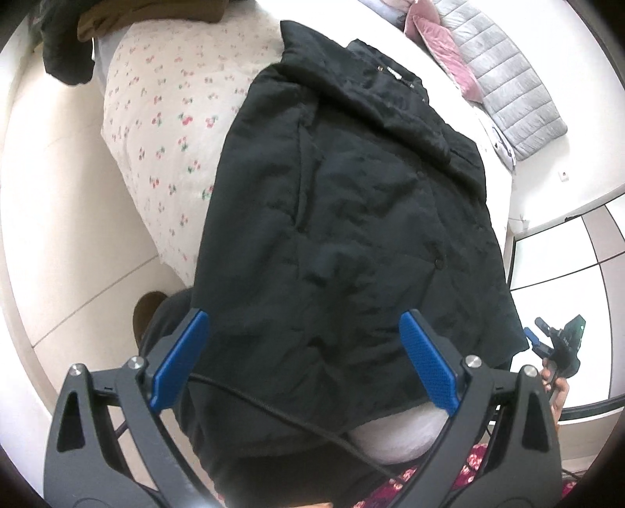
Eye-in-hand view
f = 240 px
Input: Work out whether the surface at (249, 46) or the surface at (279, 145) is the more distant one.
Output: the surface at (249, 46)
Input: depth of the surface at (275, 121)
Round it.
Output: about 23 centimetres
Input: How far does the surface at (281, 437) lie from the point of view of this shot? Round it.
Output: about 12 centimetres
